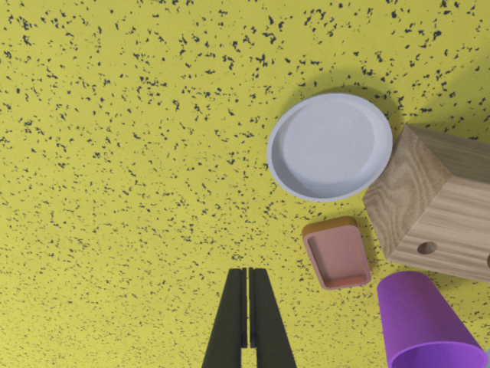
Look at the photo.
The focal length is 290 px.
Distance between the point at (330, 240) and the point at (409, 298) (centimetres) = 8.7
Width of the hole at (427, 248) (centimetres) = 1.2
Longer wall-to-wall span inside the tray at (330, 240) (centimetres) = 7.7
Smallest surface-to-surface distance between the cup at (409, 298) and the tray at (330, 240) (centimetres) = 1.9
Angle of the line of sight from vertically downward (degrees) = 35
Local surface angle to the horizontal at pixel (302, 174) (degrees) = 0
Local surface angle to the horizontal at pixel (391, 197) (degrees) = 90
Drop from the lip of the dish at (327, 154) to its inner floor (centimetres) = 1.0
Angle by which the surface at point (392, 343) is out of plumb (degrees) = 9
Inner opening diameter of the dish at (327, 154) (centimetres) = 8.1
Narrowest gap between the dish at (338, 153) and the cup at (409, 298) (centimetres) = 12.1
